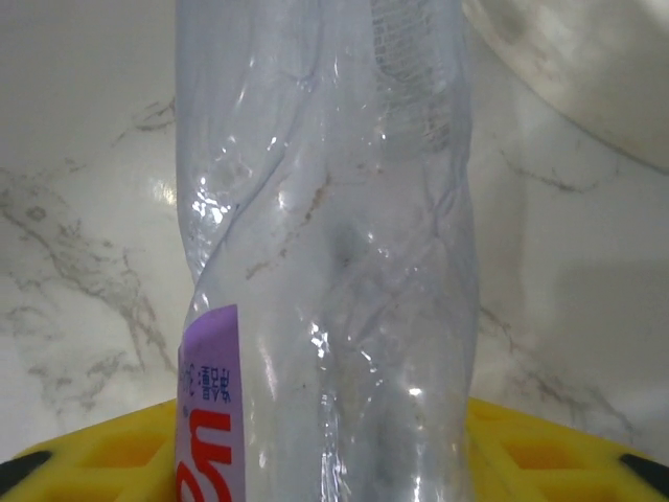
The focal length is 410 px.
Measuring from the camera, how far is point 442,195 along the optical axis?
10.4cm

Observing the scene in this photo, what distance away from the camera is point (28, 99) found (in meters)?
0.116

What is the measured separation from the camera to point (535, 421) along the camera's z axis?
0.244 ft

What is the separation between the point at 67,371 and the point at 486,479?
0.109m

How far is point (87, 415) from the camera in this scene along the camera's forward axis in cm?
11.2

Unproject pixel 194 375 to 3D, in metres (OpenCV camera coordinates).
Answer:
(-0.021, 0.019, 0.062)

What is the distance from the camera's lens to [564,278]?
10.2 centimetres

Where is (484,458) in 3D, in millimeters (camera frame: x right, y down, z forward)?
(24, 32, 64)

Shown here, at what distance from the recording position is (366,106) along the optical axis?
104 mm

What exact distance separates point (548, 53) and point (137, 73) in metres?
0.109

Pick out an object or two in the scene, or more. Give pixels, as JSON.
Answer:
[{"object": "clear crumpled plastic bottle", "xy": [335, 210]}]

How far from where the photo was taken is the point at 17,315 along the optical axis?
0.375ft

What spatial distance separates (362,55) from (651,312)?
0.316ft

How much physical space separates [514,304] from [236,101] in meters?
0.089

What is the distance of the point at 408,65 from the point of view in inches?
4.14
